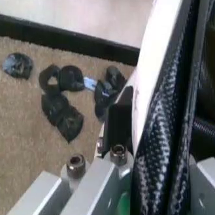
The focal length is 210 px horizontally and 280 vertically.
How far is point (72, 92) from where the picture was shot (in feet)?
1.727

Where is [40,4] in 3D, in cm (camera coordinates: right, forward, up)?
(-13.8, 44.4, 16.1)

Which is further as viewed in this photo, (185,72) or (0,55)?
(0,55)

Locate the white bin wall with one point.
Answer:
(162,53)

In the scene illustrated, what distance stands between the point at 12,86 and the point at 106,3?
9.81 inches

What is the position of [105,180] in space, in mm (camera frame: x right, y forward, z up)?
(-1, 76, -19)

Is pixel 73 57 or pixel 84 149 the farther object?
pixel 73 57

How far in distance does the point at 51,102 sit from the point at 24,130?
76mm

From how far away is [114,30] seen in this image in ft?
1.737

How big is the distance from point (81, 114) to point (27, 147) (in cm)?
13.1

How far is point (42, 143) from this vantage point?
45.6 centimetres

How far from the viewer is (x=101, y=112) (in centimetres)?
53.0

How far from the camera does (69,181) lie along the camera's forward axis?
0.088m

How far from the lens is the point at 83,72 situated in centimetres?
55.7

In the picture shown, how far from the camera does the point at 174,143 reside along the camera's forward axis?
0.082 m

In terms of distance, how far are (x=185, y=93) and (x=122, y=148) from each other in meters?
0.032

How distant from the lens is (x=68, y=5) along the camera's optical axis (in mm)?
460

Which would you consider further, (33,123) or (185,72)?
(33,123)
